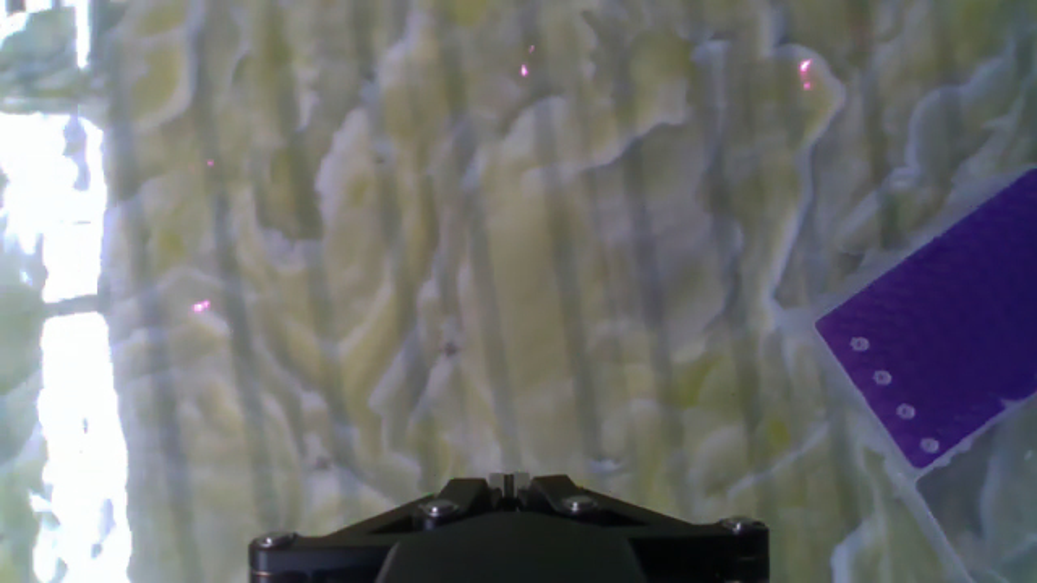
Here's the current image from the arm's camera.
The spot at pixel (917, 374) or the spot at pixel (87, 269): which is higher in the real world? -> spot at pixel (917, 374)
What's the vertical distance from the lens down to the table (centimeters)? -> 35.3
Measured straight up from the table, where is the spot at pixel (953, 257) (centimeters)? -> 4.4
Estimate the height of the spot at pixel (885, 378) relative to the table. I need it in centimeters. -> 4.6
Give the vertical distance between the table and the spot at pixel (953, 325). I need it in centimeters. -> 4.4
